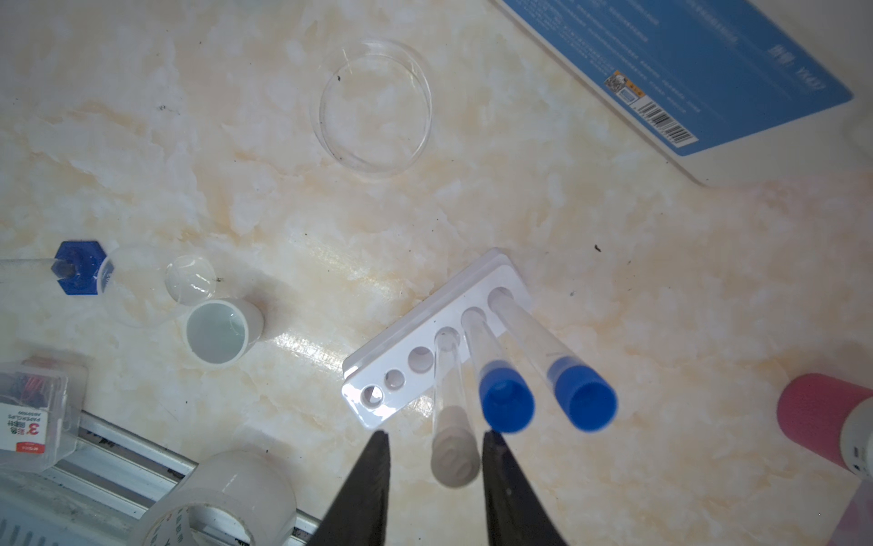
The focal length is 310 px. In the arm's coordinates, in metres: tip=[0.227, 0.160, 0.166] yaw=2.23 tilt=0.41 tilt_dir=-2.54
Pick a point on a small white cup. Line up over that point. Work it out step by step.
Small white cup: at (225, 323)
Going straight down, the gripper lands at: (430, 448)
Offset right in the picture ≈ -0.149 m
Offset up in the picture ≈ 0.009 m
Picture right, in the arm's axes = (cos(yaw), sin(yaw)) = (cos(2.23), sin(2.23)) = (-0.612, 0.790)
Picture up, in the arm's axes = (-sin(yaw), cos(yaw)) = (-0.790, -0.612)
Move = offset right × picture right + offset up × picture up = -0.149 × (-0.612, 0.790) + 0.009 × (-0.790, -0.612) = (0.084, -0.123) m
Goal = tip + move = (0.227, 0.160) + (0.084, -0.123) = (0.311, 0.037) m
Distance to move = √(0.084² + (-0.123)²) = 0.149 m
Lined up to begin with (within 0.02 m)? 0.149 ≥ 0.02, so no
